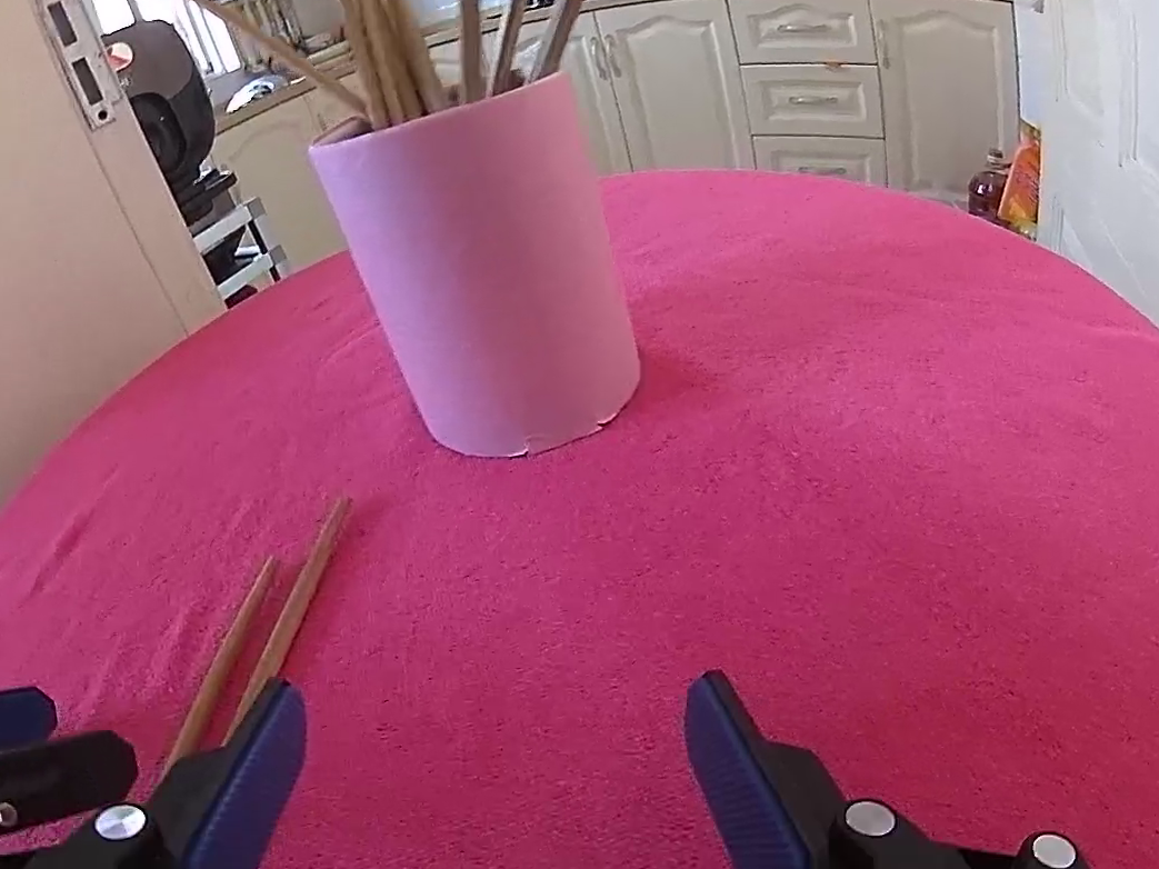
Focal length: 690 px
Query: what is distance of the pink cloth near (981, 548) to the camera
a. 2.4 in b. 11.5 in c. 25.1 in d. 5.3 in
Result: d. 5.3 in
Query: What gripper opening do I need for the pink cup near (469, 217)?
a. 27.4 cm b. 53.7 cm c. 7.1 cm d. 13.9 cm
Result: c. 7.1 cm
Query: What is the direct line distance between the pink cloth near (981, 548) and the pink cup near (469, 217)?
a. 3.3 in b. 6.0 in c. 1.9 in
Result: b. 6.0 in
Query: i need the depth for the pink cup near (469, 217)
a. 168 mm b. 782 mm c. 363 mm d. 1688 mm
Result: a. 168 mm
